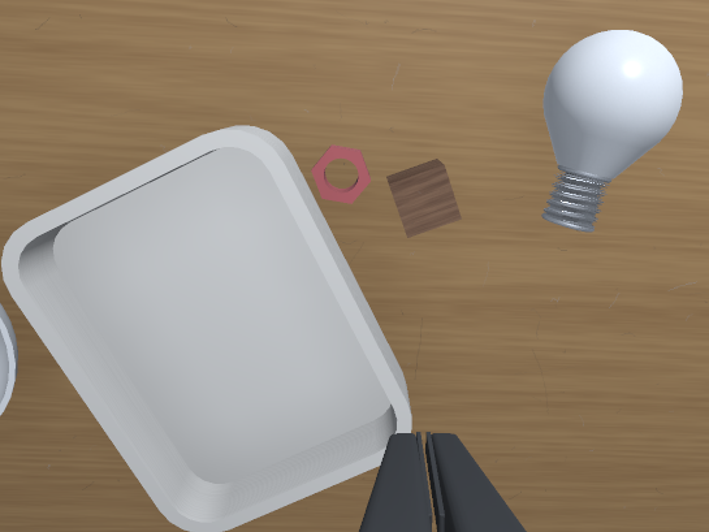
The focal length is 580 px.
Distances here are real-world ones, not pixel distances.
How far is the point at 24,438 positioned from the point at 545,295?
30.6 cm

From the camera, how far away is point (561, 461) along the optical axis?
343 mm

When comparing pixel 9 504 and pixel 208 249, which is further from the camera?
pixel 9 504

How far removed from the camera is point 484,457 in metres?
0.34

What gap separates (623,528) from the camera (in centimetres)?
35.7

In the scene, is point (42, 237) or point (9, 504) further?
point (9, 504)

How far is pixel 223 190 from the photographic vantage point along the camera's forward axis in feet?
0.97

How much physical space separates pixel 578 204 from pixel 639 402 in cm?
14.2

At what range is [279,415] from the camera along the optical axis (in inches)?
13.06

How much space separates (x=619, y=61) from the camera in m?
0.23

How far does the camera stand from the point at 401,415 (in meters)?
0.30

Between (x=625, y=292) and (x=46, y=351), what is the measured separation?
1.046ft

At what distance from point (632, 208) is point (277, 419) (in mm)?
226

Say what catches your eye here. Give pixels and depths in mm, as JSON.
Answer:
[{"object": "cube", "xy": [424, 198], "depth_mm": 271}, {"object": "bulb", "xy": [605, 116], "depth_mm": 234}, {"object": "nut", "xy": [332, 190], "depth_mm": 284}, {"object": "tray", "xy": [214, 329], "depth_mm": 317}]

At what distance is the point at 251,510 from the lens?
0.31m

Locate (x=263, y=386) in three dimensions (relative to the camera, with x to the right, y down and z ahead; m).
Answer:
(-0.051, 0.068, 0.327)

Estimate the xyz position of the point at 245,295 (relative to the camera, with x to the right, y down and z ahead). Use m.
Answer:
(-0.058, 0.016, 0.311)
